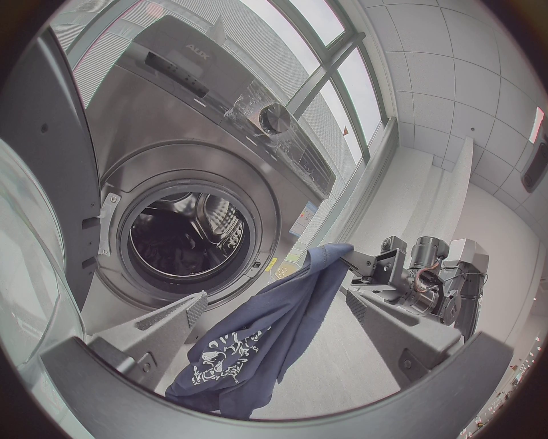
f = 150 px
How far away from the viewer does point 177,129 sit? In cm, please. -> 18.5 centimetres.
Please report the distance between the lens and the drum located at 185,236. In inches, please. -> 19.1 inches.
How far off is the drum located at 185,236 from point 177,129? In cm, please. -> 39.9 centimetres.
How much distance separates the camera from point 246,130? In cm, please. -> 24.0 centimetres.
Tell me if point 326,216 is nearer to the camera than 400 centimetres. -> Yes.
